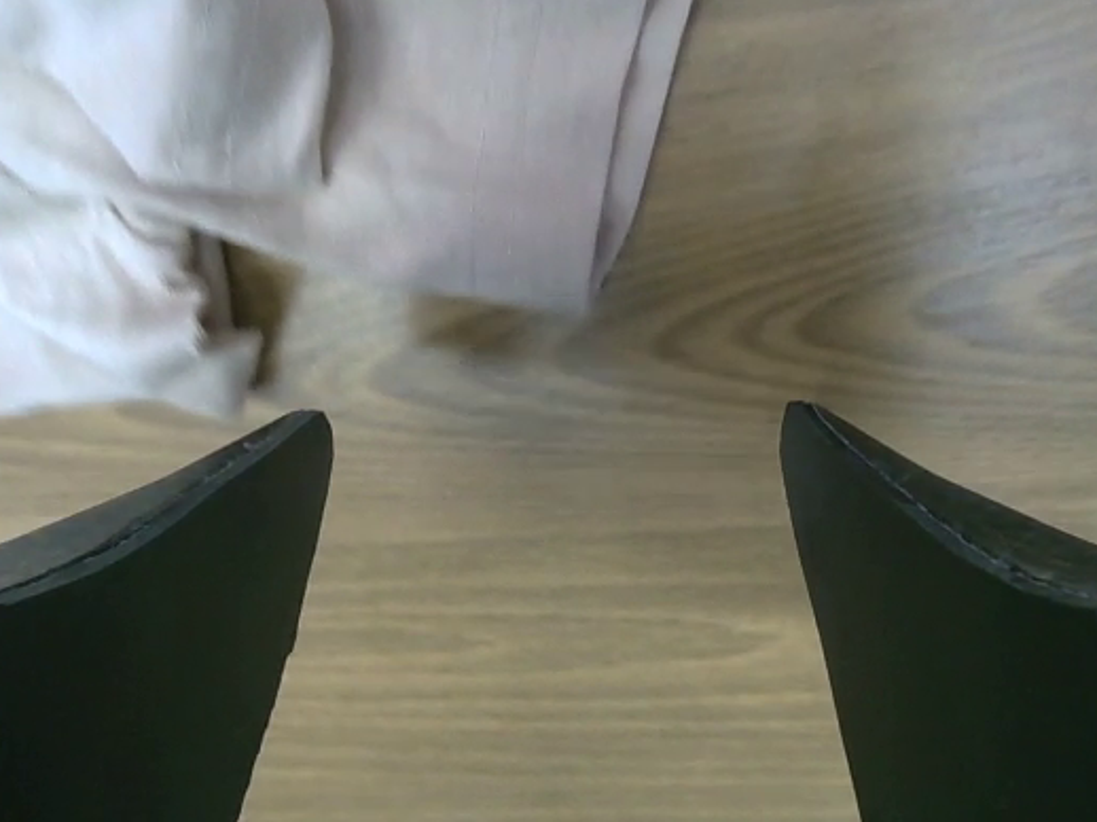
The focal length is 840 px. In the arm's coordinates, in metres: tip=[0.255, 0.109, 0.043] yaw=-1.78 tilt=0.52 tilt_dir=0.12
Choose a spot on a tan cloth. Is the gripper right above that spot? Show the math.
Tan cloth: pixel (358, 39)
Going straight down, the gripper lands at: (573, 382)
Gap right in the picture ≈ -0.036 m
Gap up in the picture ≈ 0.065 m
Picture right, in the arm's axes = (cos(yaw), sin(yaw)) = (cos(-1.78), sin(-1.78)) = (-0.208, -0.978)
Picture up, in the arm's axes = (-sin(yaw), cos(yaw)) = (0.978, -0.208)
Move = gap right × picture right + gap up × picture up = -0.036 × (-0.208, -0.978) + 0.065 × (0.978, -0.208) = (0.071, 0.022) m
Target = tip + move = (0.255, 0.109) + (0.071, 0.022) = (0.326, 0.131) m
Distance to move = √(0.071² + 0.022²) = 0.074 m
Lined up (within 0.02 m)? 0.074 ≥ 0.02, so no
